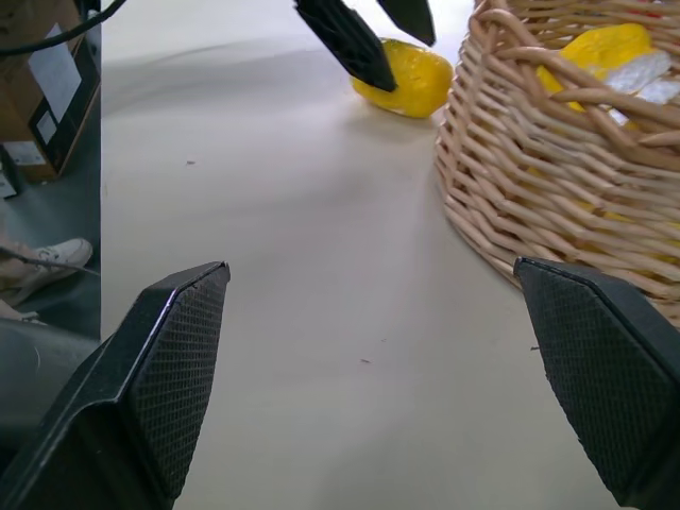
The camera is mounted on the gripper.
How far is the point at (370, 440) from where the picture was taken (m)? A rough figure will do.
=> In this image, the depth of the point at (370, 440) is roughly 0.14 metres.
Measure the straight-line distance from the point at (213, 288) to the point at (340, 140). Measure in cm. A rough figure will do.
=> From the point at (213, 288) to the point at (340, 140) it is 20 centimetres.
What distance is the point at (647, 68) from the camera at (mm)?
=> The point at (647, 68) appears at a camera distance of 239 millimetres.
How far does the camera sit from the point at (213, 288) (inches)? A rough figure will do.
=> The point at (213, 288) appears at a camera distance of 4 inches.
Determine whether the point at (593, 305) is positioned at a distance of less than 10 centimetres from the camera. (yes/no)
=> Yes
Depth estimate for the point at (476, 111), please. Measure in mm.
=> In this image, the depth of the point at (476, 111) is roughly 180 millimetres.
